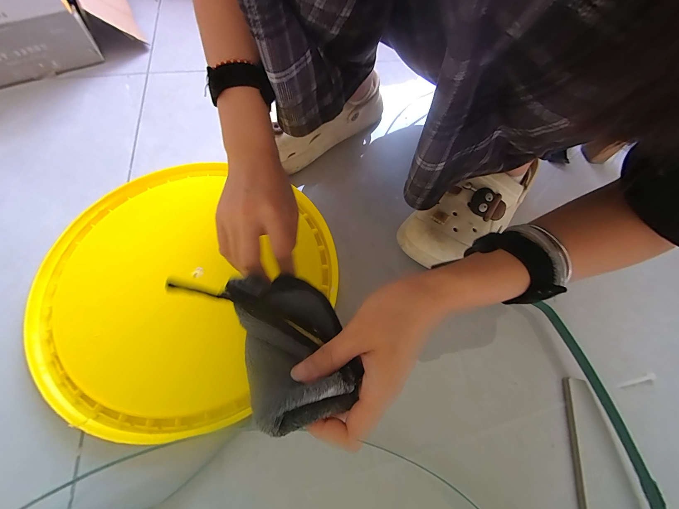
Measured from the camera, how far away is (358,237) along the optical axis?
404 millimetres

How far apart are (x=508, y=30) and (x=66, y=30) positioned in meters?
0.682

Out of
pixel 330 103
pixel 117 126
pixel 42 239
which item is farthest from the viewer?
pixel 117 126

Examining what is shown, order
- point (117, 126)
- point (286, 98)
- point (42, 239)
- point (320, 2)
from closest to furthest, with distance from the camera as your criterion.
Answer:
point (320, 2)
point (286, 98)
point (42, 239)
point (117, 126)

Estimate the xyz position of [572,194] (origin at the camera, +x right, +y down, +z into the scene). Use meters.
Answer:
(0.405, -0.105, 0.507)

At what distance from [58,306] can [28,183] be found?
0.216 m

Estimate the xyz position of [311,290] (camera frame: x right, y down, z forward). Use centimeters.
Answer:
(-2.2, 2.8, 23.0)

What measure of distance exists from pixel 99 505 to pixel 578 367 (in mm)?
500

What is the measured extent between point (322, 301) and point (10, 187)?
49.1cm

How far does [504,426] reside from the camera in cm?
30.8

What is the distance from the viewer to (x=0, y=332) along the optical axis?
0.334m

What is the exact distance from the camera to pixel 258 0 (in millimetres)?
196

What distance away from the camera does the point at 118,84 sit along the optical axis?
51.0 cm

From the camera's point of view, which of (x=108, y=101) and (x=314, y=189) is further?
(x=108, y=101)

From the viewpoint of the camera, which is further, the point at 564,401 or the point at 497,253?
the point at 564,401

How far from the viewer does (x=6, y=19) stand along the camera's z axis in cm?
43.3

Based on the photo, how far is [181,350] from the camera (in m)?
0.330

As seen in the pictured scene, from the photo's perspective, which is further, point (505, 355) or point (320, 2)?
point (505, 355)

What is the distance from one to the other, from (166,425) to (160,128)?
1.414 ft

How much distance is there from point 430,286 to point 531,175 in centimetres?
30.1

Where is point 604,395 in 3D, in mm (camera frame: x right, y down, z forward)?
(283, 150, 311)

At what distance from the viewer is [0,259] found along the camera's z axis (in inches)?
14.19

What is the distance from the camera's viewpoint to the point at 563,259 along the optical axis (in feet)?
0.691
